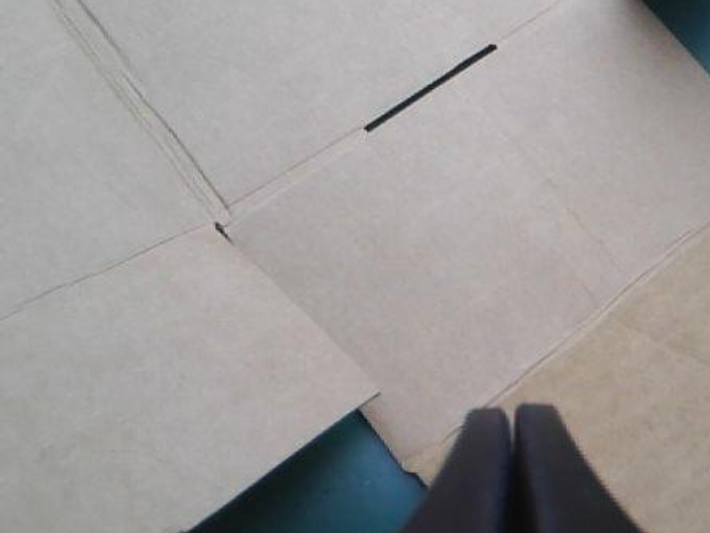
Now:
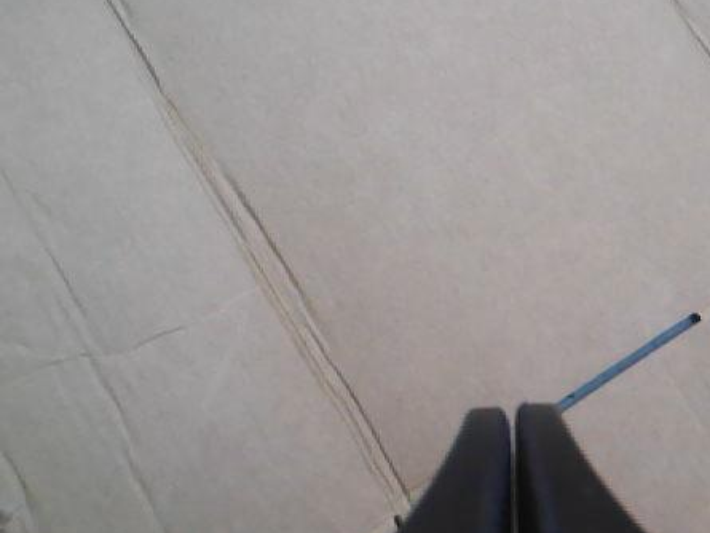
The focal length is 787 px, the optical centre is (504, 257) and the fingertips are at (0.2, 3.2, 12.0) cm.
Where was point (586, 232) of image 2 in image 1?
out of view
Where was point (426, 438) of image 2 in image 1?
[243, 159]
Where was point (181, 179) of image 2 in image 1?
out of view
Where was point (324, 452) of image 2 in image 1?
[143, 175]
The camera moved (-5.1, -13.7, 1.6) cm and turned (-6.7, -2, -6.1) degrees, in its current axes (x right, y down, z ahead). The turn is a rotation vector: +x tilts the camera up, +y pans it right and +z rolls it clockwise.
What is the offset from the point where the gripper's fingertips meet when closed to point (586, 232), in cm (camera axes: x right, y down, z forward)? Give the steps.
Same point in image 1: out of view, so can't triangulate
Depth ≈ 28.1 cm
Right of the camera = (x − centre x) × depth ÷ focal length = (586 − 504) × 28.1 ÷ 787 = 2.9 cm
Down from the camera = (y − centre y) × depth ÷ focal length = (232 − 257) × 28.1 ÷ 787 = -0.9 cm
From the fingertips = (right, down, depth) − fingertips = (2.9, -0.9, 28.1) − (0.2, 3.2, 12.0) = (2.7, -4.1, 16.1) cm
Between the fingers? no
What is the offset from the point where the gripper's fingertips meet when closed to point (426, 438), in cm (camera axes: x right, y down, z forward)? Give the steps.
Same point in image 1: (243, 159)
Lens distortion: small
Without the rotation = (243, 159) rotated by (6.7, 2, 6.1) degrees = (284, 39)
Disparity in y = 39 − 438 = -399 px
Pixels from centre = 39 − 257 = -218 px
Depth = (focal length × move down − pixels from centre × move ahead) ÷ disparity = (787 × (-13.7) − (-218) × 1.6) ÷ (-399) = (-10781.9 − (-348.8)) ÷ (-399) = -10433.1 ÷ (-399) = 26.1 cm
Right of the camera = (x − centre x) × depth ÷ focal length = (426 − 504) × 26.1 ÷ 787 = -2.6 cm
Down from the camera = (y − centre y) × depth ÷ focal length = (438 − 257) × 26.1 ÷ 787 = 6.0 cm
From the fingertips = (right, down, depth) − fingertips = (-2.6, 6.0, 26.1) − (0.2, 3.2, 12.0) = (-2.8, 2.8, 14.1) cm
Between the fingers? no
